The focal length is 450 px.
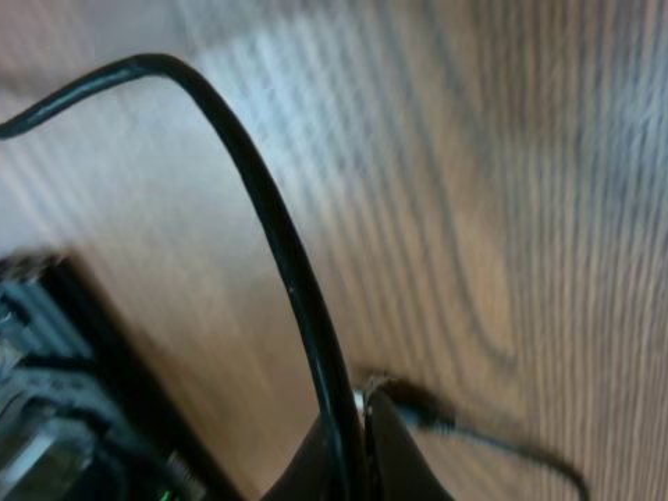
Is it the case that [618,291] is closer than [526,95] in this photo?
No

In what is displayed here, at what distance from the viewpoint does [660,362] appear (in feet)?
0.466

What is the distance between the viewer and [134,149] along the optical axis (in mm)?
172

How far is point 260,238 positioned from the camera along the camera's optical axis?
6.87 inches

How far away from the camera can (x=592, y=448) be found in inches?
6.94

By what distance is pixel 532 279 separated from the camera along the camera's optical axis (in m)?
0.142

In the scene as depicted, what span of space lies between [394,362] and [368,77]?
0.115m

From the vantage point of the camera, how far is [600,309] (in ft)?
0.457

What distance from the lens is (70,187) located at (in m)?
0.197

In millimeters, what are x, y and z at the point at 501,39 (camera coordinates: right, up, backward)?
(41, 51, -107)

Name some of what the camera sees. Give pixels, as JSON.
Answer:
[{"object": "held cable", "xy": [281, 265]}]

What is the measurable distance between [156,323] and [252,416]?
0.075m

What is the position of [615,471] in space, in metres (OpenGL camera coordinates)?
(0.117, -0.092, -0.179)

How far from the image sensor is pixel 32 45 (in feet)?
0.530

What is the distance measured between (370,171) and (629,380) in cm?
11.6

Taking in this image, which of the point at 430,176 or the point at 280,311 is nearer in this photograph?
the point at 430,176

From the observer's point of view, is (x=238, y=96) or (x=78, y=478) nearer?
(x=238, y=96)

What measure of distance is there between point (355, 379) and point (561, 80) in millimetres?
146
